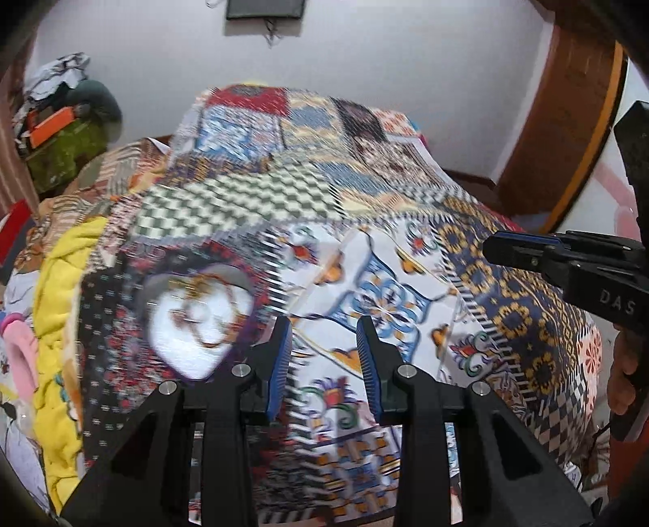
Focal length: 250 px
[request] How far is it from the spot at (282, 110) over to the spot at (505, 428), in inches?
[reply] 30.0 inches
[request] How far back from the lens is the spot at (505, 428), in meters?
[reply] 0.045 meters
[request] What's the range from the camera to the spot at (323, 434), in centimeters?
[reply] 14.5 centimeters
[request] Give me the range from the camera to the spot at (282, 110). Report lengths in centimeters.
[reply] 61.3 centimeters
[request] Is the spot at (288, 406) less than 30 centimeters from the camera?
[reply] yes
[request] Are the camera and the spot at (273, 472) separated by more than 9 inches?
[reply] no
